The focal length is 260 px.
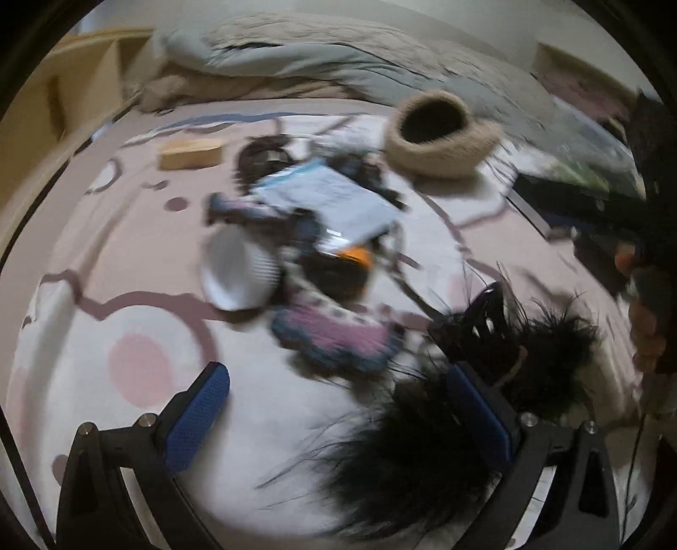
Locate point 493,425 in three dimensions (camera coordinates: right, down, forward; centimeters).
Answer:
(5.0, 4.3, 6.3)

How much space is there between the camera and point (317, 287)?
0.135m

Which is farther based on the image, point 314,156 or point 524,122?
point 524,122

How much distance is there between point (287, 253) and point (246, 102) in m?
0.550

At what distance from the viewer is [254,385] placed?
0.380 feet

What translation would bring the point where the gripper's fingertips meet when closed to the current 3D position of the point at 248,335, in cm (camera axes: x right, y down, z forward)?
(-4.7, -1.0, 0.2)

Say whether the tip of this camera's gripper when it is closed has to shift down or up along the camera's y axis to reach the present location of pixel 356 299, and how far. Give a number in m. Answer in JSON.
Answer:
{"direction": "up", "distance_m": 0.030}

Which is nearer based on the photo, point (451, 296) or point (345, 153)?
point (451, 296)

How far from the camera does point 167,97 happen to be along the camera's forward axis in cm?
38.8

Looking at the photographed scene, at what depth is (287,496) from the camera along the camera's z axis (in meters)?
0.085

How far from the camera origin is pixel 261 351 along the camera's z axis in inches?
5.05

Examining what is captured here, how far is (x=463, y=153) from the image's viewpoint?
0.670 ft

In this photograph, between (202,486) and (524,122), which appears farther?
(524,122)

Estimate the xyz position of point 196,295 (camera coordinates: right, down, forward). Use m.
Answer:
(-0.084, 0.003, 0.141)

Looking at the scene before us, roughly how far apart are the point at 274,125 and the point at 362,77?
0.393 m

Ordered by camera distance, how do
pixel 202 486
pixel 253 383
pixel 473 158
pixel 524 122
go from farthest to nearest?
pixel 524 122, pixel 473 158, pixel 253 383, pixel 202 486

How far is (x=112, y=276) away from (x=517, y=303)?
0.978 feet

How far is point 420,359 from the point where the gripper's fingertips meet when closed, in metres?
0.047

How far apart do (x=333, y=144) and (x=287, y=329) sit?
20.3cm

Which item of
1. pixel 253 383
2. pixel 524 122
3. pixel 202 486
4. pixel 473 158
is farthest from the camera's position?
pixel 524 122

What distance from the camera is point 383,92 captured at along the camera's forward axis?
50.6 centimetres

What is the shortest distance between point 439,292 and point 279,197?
0.123 m

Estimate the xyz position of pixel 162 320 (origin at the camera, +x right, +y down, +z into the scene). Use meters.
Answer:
(-0.100, 0.017, 0.124)

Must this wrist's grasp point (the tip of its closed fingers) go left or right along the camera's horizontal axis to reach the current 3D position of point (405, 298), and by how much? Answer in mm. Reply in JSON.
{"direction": "right", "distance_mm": 45}

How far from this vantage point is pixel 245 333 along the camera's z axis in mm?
133

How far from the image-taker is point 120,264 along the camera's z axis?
13.7cm

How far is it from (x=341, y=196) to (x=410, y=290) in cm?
7.6
